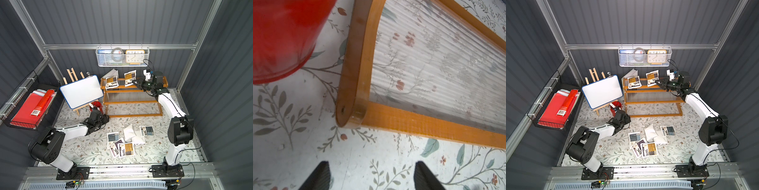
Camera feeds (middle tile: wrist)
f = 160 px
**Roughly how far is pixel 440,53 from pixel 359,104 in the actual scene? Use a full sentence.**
Measured in 3D, the distance from pixel 440,53 to pixel 359,104 is 17.2 cm.

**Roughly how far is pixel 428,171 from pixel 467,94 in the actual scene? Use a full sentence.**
Measured in 3D, the distance from pixel 428,171 to pixel 467,94 is 20.7 cm.

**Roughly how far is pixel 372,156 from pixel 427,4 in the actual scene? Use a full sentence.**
Measured in 3D, the distance from pixel 372,156 to pixel 427,4 is 20.9 cm.

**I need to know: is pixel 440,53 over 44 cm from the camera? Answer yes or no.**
No

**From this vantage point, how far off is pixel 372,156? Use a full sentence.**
Along the camera's viewing axis, pixel 372,156 is 15.7 cm out.

